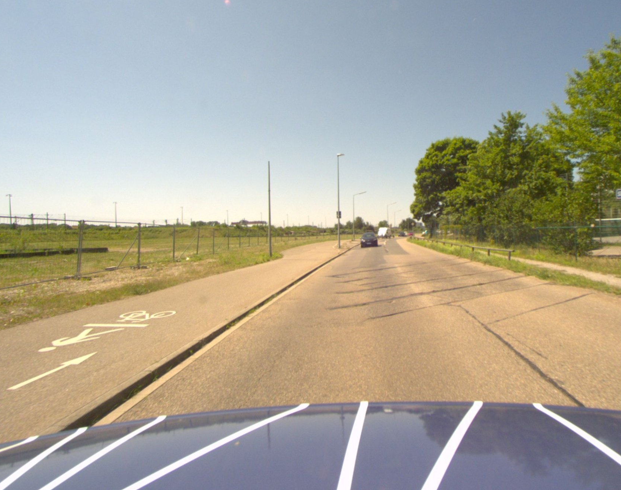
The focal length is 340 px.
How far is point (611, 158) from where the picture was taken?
11014mm

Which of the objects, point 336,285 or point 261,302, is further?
point 336,285

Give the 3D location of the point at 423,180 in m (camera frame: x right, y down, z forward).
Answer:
(15.18, -8.60, 42.66)

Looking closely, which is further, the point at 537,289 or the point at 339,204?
the point at 339,204

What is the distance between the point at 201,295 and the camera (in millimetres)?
9355

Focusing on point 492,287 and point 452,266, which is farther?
point 452,266

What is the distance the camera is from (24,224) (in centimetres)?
1047

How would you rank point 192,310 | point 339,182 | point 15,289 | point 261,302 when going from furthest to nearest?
point 339,182 > point 15,289 > point 261,302 > point 192,310

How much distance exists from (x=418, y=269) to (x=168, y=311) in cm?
979

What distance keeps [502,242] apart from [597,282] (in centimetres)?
1400

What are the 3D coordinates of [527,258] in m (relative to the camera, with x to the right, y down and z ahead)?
(11.09, 0.71, 15.65)

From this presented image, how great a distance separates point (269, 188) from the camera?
62.8ft

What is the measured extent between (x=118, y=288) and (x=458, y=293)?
970 cm

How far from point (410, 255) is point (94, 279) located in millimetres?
16178

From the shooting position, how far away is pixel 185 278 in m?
13.1

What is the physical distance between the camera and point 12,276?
15.8 meters

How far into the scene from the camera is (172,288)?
34.4 feet

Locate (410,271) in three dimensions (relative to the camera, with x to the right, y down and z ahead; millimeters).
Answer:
(4126, 1070, 13193)

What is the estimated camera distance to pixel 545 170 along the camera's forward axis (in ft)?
71.7

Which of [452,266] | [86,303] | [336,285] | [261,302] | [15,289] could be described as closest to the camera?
[261,302]

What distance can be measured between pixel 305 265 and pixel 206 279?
5287 millimetres

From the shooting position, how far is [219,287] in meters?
10.5

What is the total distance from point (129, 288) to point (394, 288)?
7683 mm
